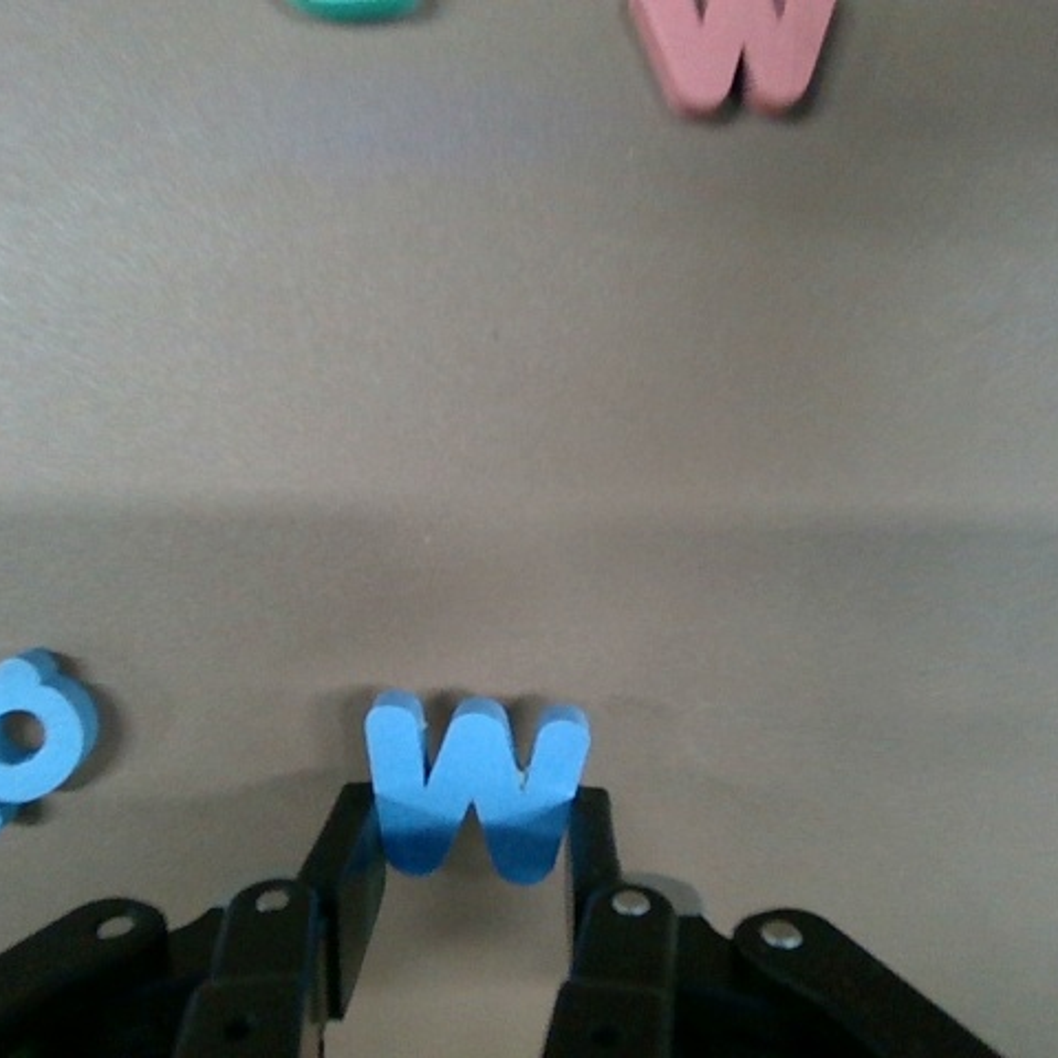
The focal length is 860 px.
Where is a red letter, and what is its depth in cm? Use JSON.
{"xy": [693, 49], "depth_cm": 14.4}
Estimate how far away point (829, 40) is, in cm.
15.3
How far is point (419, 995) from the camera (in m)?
0.17
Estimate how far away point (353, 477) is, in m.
0.16
